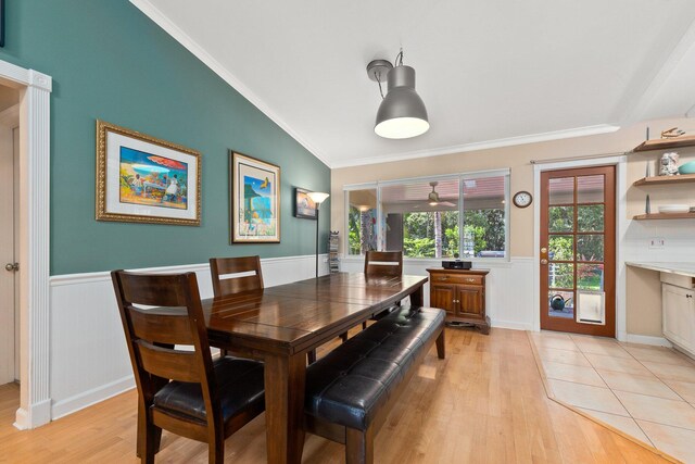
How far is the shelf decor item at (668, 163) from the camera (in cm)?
300.4
